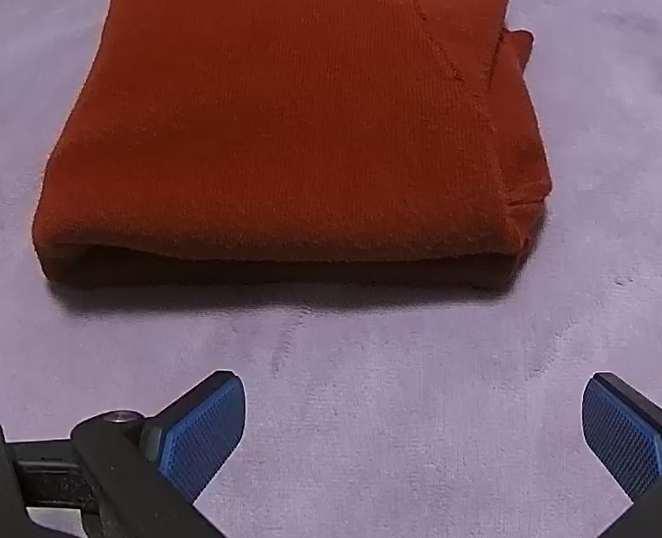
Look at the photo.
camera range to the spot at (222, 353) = 10.7 inches
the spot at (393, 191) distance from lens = 10.3 inches
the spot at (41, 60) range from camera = 15.5 inches
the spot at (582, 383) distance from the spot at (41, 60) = 14.9 inches
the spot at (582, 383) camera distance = 9.8 inches
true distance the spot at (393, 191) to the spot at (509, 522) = 5.4 inches
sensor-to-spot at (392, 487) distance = 9.3 inches
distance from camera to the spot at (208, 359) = 10.7 inches
